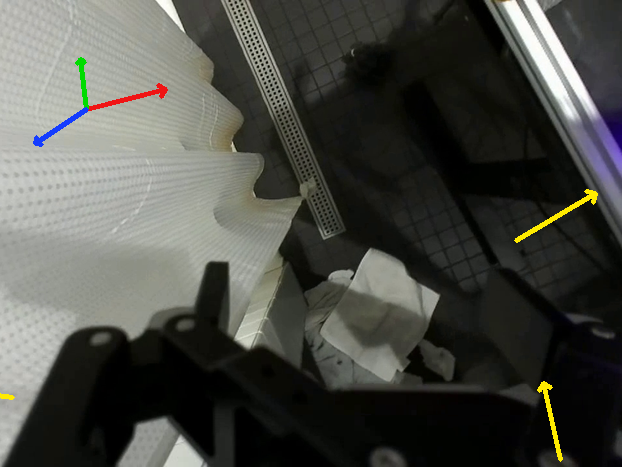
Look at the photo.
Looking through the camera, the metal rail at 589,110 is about 43.6 centimeters away.
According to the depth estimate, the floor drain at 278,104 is 143.6 centimeters from the camera.
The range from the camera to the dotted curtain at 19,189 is 28.3 centimeters.
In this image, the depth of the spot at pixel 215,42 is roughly 142.4 centimeters.
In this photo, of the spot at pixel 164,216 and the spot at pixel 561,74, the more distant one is the spot at pixel 164,216.
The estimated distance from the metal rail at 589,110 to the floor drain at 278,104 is 109.4 centimeters.
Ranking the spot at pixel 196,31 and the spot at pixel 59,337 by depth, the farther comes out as the spot at pixel 196,31.
